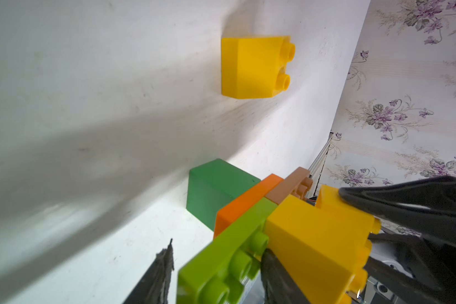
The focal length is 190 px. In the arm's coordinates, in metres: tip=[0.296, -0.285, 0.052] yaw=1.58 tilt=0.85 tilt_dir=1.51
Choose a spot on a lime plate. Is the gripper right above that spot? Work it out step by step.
Lime plate: pixel (222, 266)
Where the gripper would land: (165, 212)
Error right in the picture ≈ -0.011 m (as if seen from straight overhead; perspective puts the point's pixel right of the landing spot)
Error up in the picture ≈ 0.020 m (as if seen from straight overhead; perspective puts the point's pixel below the landing spot)
Picture right, in the arm's axes = (cos(yaw), sin(yaw)) = (cos(1.58), sin(1.58)) = (-0.009, 1.000)
Picture up, in the arm's axes = (-sin(yaw), cos(yaw)) = (-1.000, -0.009)
Move = error right × picture right + error up × picture up = -0.011 × (-0.009, 1.000) + 0.020 × (-1.000, -0.009) = (-0.020, -0.011) m
Goal = tip + move = (0.296, -0.285) + (-0.020, -0.011) = (0.276, -0.296) m
Length of the move = √((-0.020)² + (-0.011)²) = 0.023 m
Lined up (within 0.02 m)? 0.023 ≥ 0.02, so no
